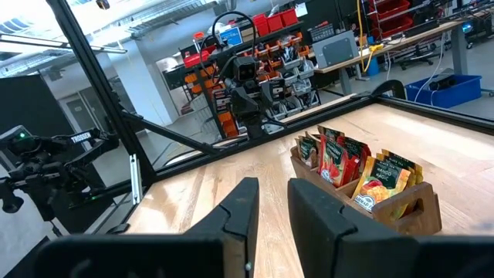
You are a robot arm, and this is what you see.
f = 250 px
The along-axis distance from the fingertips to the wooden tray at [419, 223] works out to 0.121 m.
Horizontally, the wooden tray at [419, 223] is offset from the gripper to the right.
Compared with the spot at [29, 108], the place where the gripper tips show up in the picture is lower.
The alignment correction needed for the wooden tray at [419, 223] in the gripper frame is 0.172 m right and 0.121 m down.
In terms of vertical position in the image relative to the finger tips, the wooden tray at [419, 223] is further down.
